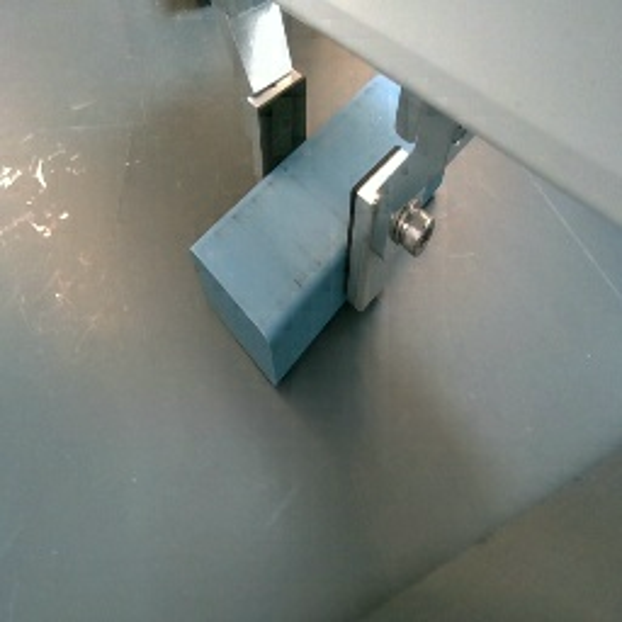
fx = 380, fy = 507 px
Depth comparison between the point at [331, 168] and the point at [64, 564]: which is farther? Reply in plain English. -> Checking the point at [331, 168] against the point at [64, 564], the farther from the camera turns out to be the point at [331, 168].
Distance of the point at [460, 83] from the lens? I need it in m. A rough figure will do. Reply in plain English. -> The distance from the camera to the point at [460, 83] is 0.07 metres.
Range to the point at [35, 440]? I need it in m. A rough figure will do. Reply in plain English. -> The depth of the point at [35, 440] is 0.13 metres.
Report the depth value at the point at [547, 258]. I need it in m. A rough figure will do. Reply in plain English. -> The point at [547, 258] appears at a camera distance of 0.16 metres.
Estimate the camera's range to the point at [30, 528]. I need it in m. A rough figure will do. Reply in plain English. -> The estimated depth of the point at [30, 528] from the camera is 0.12 metres.
